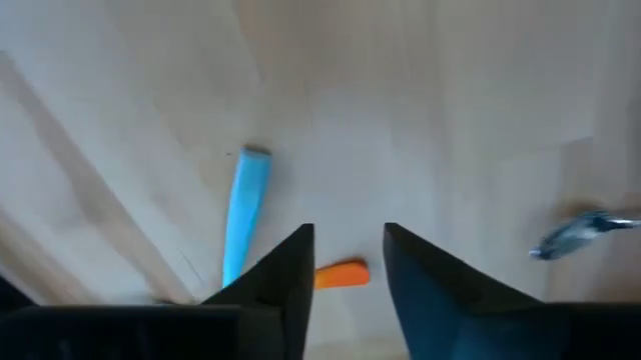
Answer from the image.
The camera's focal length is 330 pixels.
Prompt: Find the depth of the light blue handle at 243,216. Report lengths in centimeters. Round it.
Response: 15

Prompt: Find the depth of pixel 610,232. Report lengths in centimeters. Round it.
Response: 16

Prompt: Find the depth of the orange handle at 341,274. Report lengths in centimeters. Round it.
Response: 18

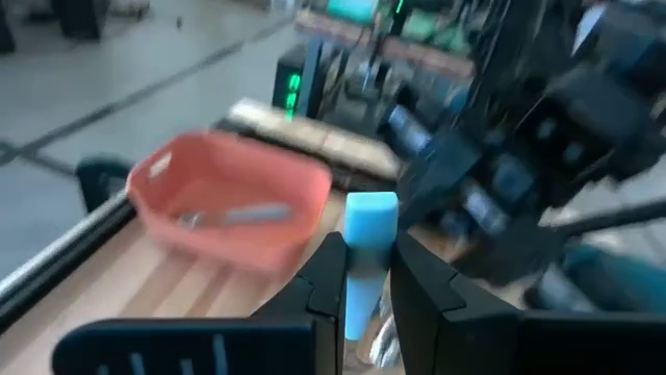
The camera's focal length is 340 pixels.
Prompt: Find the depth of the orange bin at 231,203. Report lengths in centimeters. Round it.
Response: 45

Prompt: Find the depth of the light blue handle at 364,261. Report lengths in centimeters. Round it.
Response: 10

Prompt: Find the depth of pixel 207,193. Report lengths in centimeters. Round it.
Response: 45

